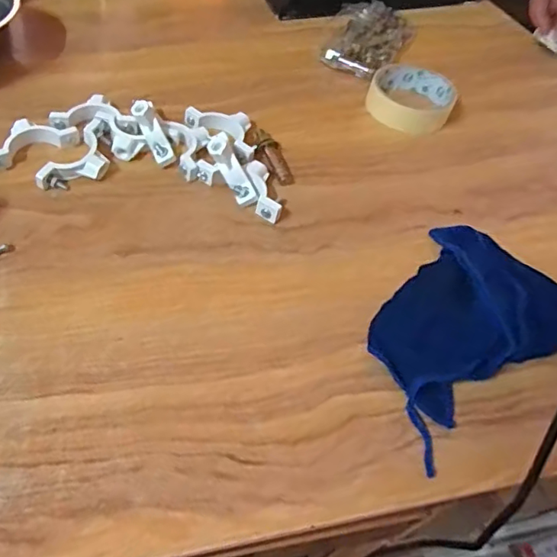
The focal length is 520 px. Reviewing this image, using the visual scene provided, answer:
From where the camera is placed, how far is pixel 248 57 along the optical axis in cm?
62.0

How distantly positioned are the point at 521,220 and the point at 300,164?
0.195 m

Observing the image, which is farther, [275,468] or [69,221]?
[69,221]

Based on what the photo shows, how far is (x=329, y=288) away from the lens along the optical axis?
438 millimetres

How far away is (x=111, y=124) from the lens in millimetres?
483

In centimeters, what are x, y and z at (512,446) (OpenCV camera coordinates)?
(14.1, 10.0, 39.6)

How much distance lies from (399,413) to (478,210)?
0.722 ft

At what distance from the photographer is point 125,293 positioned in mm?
400

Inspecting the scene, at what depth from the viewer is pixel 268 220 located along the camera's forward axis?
46.1 centimetres

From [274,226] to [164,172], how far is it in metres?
0.115

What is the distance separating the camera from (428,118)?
0.577 metres

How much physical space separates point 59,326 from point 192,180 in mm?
182

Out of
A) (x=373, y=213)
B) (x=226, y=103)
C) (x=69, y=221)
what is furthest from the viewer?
(x=226, y=103)

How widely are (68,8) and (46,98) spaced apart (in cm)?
21.1

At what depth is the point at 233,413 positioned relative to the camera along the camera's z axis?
1.209 ft

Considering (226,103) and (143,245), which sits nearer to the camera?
(143,245)

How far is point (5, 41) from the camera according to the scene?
54.6cm

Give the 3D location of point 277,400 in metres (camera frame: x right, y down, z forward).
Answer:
(-0.004, 0.079, 0.380)

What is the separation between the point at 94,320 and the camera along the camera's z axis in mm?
383

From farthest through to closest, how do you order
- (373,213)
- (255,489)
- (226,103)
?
(226,103) > (373,213) > (255,489)

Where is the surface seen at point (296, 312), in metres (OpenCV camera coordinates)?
(0.011, 0.023, 0.422)

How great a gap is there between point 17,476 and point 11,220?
205mm

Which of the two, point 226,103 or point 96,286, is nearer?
point 96,286
